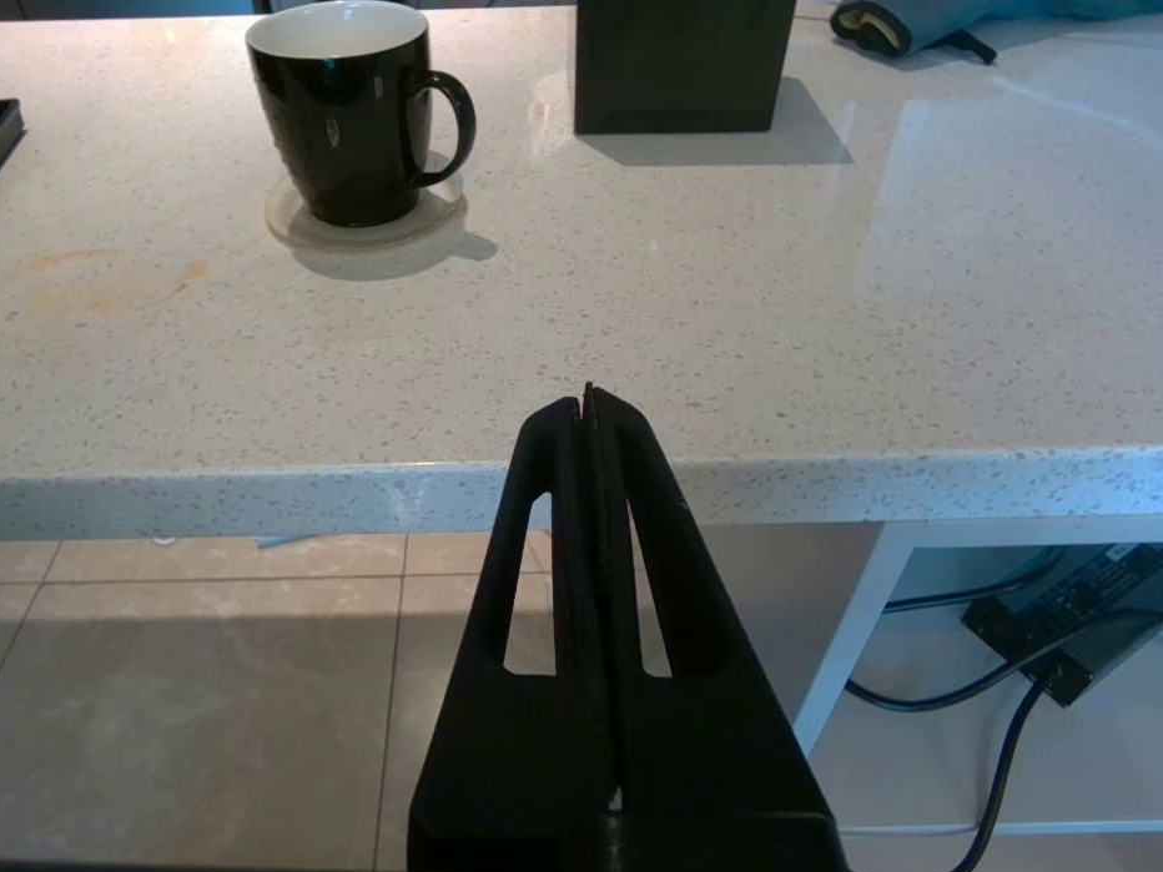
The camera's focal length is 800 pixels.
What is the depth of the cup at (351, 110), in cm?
39.1
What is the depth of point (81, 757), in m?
1.10
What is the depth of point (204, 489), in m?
0.30
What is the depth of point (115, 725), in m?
1.13
